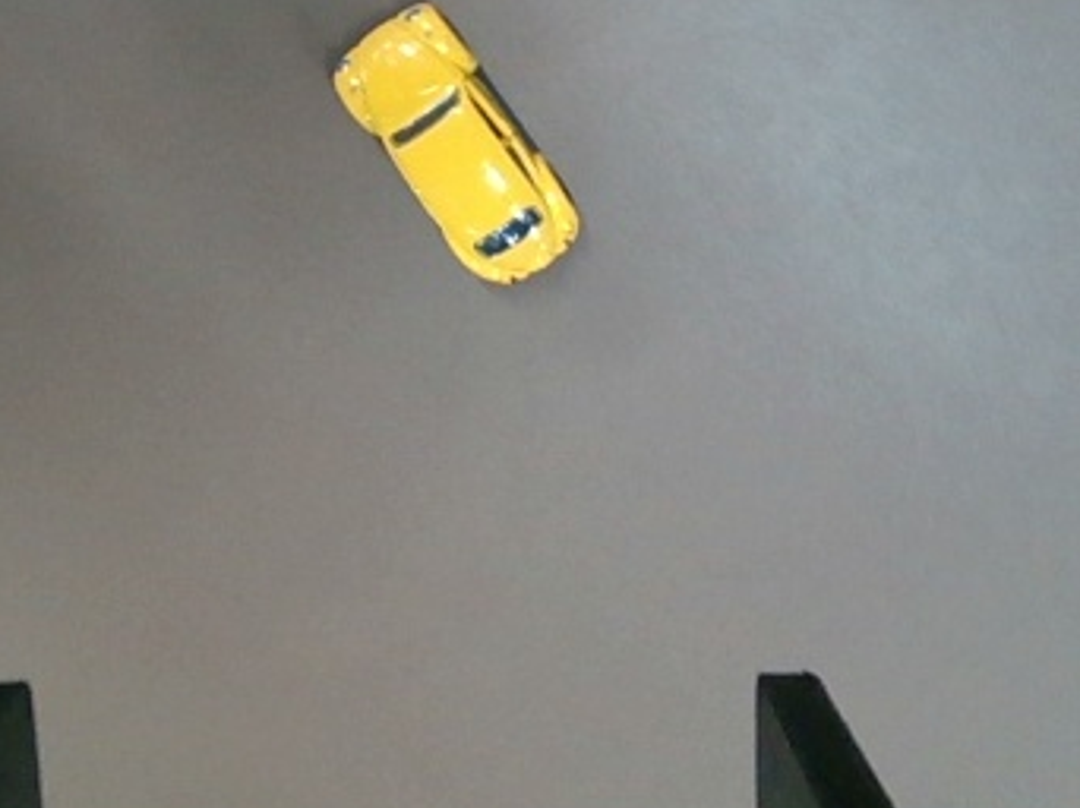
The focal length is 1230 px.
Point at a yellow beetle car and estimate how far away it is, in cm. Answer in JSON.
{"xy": [415, 86], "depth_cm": 40.9}
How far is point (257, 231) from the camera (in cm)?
46.5
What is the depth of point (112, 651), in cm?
50.7
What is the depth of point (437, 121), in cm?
40.8
